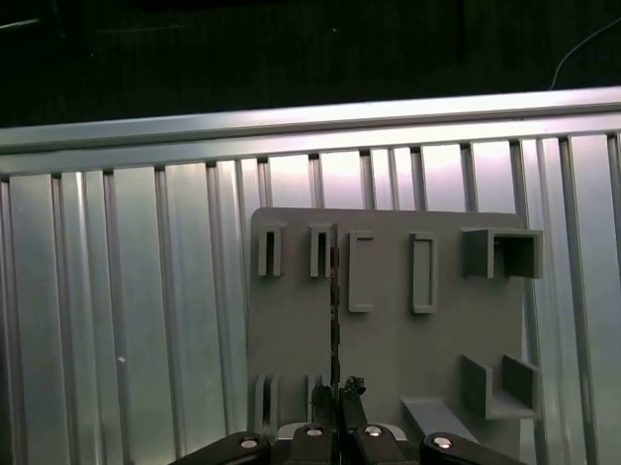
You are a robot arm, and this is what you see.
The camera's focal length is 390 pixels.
Q1. Tell me the distance from the viewpoint to pixel (118, 449). Measure in cm. Number only.
A1. 29

Q2. between pixel (489, 89) and pixel (263, 331) which is further from camera
A2. pixel (489, 89)

Q3. What is the distance between the camera and pixel (452, 346)? Measure in cm. Number only.
A3. 29

Q4. what is distance of pixel (107, 197) to the camera
Measure in cm. Number only.
A4. 30

Q5. So how far away from us is pixel (546, 284) in this picture? Measure in cm. Number only.
A5. 31

Q6. What is the distance between pixel (107, 197) and pixel (118, 449), measured point to point? Measure in cm. Number only.
A6. 19

Q7. distance from pixel (546, 284) to pixel (263, 331)? Measure in cm. Number only.
A7. 22

